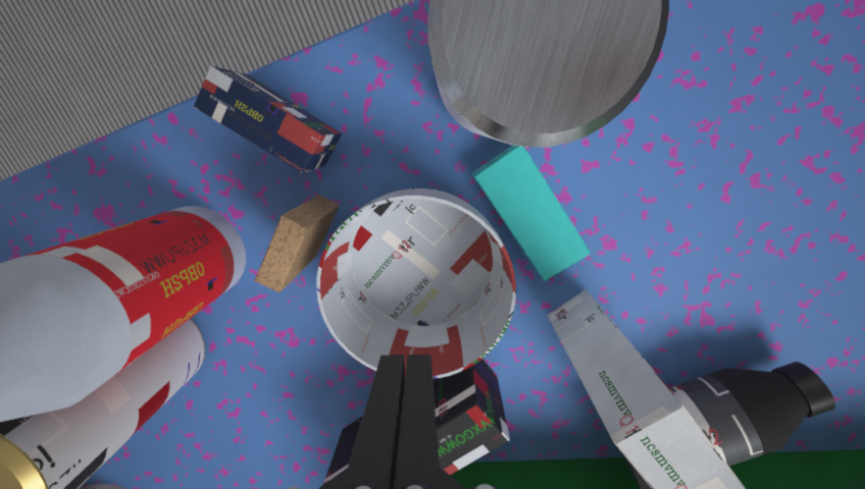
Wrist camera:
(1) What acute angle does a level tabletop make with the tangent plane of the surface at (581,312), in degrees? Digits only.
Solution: 90
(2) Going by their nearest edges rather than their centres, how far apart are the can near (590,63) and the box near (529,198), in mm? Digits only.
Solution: 5
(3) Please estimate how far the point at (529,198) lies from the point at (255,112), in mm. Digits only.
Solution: 151
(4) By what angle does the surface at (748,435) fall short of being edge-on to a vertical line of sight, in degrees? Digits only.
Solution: 74
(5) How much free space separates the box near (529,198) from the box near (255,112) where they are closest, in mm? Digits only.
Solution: 81
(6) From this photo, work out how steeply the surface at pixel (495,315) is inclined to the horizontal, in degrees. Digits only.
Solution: 87
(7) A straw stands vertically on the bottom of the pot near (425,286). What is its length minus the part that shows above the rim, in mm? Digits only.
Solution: 50
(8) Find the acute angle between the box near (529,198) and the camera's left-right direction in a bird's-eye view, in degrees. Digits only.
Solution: 55
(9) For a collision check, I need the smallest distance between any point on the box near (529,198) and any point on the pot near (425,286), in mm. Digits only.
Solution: 8
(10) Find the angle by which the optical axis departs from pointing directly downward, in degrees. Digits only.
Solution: 17
